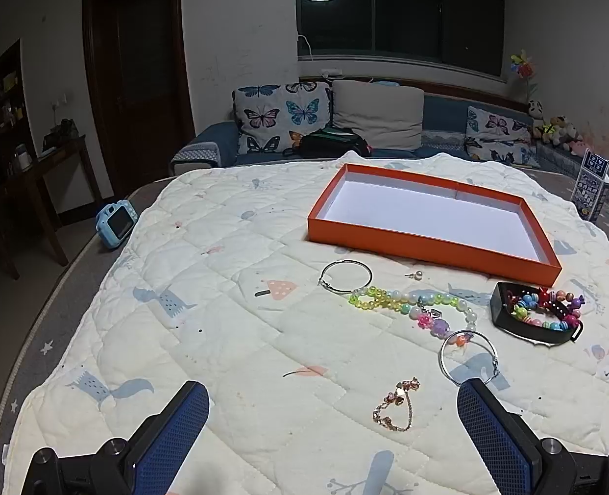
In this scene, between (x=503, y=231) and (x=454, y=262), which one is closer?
(x=454, y=262)

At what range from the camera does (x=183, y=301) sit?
0.923 ft

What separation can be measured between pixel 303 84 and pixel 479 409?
2.01 meters

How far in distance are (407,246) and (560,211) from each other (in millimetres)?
373

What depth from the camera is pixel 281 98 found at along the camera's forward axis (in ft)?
5.69

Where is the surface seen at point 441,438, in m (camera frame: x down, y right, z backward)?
(0.122, 0.088, -0.151)

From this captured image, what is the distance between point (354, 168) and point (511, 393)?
0.39 meters

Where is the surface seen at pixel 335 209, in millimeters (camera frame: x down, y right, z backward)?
(-52, 42, -407)

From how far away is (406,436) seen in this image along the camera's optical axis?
0.16 metres

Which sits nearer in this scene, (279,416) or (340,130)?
(279,416)

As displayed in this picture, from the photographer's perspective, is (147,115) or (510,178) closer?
(510,178)

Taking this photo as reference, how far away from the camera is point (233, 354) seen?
22.5cm

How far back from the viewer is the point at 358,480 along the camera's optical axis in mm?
137

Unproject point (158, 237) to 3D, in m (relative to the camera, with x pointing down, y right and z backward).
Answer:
(-0.019, -0.206, -0.393)

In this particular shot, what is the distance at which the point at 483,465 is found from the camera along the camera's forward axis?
0.13 meters

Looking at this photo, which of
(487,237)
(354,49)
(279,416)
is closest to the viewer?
(279,416)

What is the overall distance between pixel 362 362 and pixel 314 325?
0.05m

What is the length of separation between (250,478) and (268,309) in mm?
148

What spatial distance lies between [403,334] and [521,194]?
0.44m

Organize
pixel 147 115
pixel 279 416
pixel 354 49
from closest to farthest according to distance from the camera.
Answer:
1. pixel 279 416
2. pixel 147 115
3. pixel 354 49

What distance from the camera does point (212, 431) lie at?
171 millimetres

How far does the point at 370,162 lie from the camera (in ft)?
1.88

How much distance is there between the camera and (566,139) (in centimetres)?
151.6
